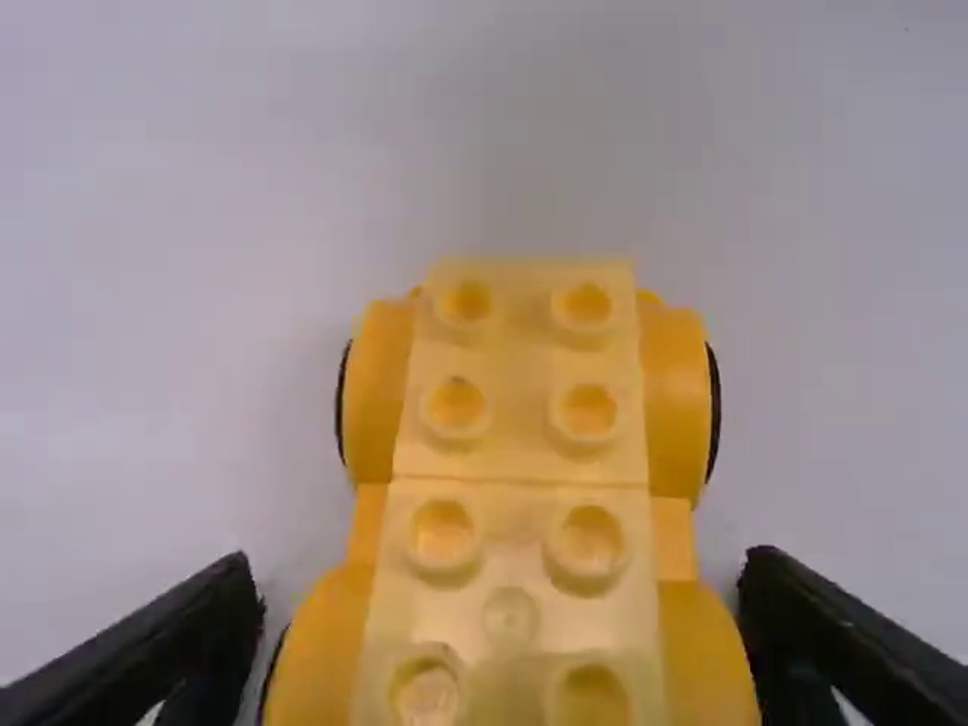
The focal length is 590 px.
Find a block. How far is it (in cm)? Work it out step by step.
Position in the image: (511, 616)
Endpoints: (371, 602), (655, 602)
Apparent size = 655 - 371 = 284 px
Physical size: about 3.1 cm
Depth = focal length * physical size / apparent size = 590 * 3.1 / 284 = 6.4 cm
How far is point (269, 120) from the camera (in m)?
0.179
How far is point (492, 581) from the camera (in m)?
0.066
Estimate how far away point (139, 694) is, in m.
0.062
